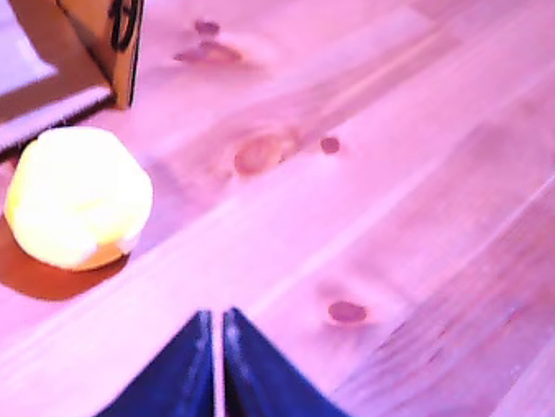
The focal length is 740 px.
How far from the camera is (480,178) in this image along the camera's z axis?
0.396 m

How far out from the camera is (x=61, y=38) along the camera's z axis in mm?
360

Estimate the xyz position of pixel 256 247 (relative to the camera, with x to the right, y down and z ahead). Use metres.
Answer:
(-0.009, 0.017, 0.330)

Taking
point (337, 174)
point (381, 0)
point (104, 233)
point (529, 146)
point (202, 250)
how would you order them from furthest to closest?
point (381, 0)
point (529, 146)
point (337, 174)
point (202, 250)
point (104, 233)

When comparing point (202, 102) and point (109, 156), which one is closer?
point (109, 156)

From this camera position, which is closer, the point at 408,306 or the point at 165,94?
the point at 408,306

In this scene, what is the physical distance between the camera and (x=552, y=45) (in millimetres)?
498

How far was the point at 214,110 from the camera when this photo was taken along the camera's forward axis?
381 millimetres

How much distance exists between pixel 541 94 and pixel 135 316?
29.0 centimetres

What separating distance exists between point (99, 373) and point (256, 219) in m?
0.105

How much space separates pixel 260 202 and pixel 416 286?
7.8 cm

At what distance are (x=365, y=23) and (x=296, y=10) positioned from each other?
44 mm

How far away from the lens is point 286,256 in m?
0.330

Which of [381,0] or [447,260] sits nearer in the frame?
[447,260]

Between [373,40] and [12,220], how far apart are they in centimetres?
26.2

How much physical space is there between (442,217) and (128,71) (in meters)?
0.167

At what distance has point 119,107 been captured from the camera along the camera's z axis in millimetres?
366

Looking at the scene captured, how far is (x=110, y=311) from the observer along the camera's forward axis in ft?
0.951

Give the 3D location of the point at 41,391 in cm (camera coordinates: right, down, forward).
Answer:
(-8.4, 6.6, 26.1)

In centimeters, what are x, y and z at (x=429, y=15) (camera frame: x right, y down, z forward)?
(9.8, -12.5, 49.1)

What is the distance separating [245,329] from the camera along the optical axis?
0.120 m

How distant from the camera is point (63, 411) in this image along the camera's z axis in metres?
0.259

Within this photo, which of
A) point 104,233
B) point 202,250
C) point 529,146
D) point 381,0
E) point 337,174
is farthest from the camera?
point 381,0
